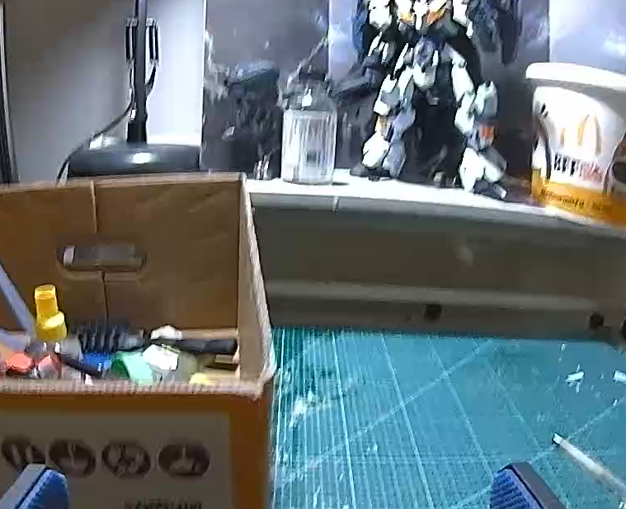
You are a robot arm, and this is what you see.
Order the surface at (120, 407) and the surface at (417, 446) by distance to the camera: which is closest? the surface at (120, 407)
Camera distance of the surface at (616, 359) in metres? approximately 0.495 meters
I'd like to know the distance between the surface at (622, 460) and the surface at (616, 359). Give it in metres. approximately 0.195 meters
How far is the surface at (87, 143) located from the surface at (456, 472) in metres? approximately 0.490 meters
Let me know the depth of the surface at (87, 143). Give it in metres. approximately 0.523 meters
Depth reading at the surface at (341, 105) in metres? approximately 0.585 meters
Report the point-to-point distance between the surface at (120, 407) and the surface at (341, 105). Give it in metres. approximately 0.513 meters
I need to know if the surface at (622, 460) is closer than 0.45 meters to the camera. yes
